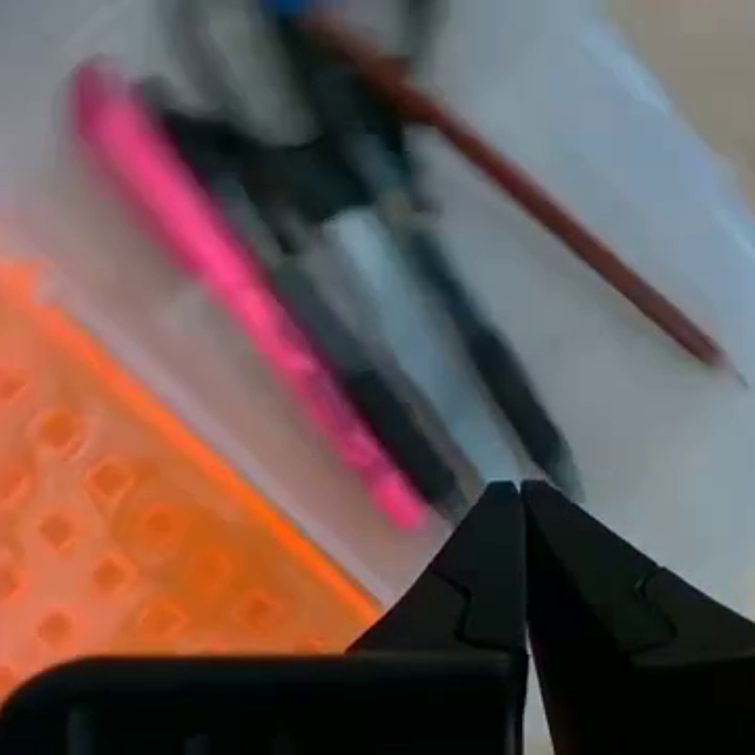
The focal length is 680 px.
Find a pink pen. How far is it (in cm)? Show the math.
Location: (116, 128)
Edge pixels: (76, 71), (401, 526)
Span in the image = √((401 − 76)² + (526 − 71)²) = 559 px
Real span ≈ 14.4 cm
Depth = focal length × real span / span in the image = 680 × 14.4 / 559 = 17.5 cm
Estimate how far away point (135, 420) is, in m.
0.173
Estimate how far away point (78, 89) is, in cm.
17.1
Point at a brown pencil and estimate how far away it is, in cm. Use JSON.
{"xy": [414, 103], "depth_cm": 18.6}
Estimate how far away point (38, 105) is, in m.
0.169
